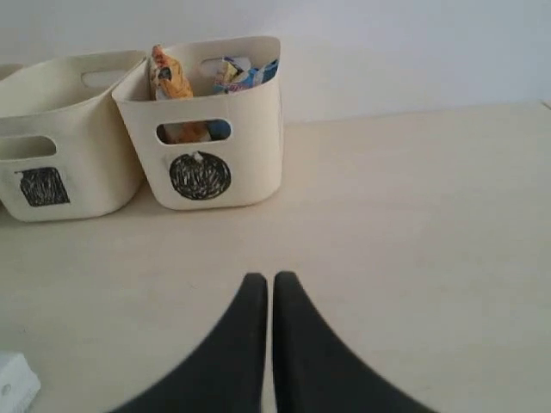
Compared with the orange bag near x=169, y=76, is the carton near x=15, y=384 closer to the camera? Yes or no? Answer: yes
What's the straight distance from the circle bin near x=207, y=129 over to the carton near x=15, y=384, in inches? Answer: 11.7 inches
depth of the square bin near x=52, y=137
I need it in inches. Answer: 17.1 inches
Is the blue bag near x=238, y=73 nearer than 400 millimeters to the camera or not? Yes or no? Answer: no
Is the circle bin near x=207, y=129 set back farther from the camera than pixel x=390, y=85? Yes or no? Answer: no
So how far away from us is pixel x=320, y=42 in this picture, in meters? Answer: 0.619 meters
